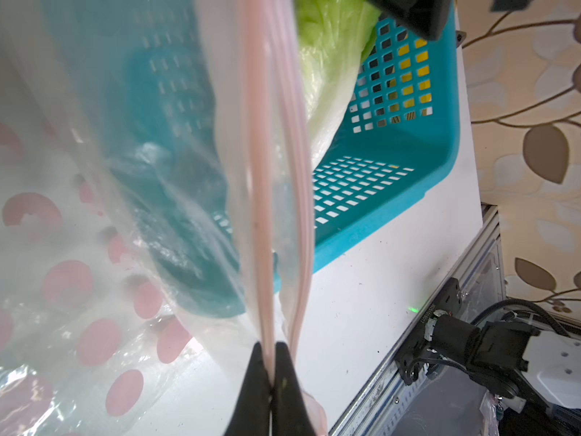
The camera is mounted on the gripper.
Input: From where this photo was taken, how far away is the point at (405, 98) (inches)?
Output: 9.4
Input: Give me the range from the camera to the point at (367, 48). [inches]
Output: 9.2
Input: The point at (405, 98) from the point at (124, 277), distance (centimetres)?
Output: 28.5
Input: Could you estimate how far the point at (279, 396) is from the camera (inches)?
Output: 2.6
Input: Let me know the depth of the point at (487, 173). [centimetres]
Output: 56.2
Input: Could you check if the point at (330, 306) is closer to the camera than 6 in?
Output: No.
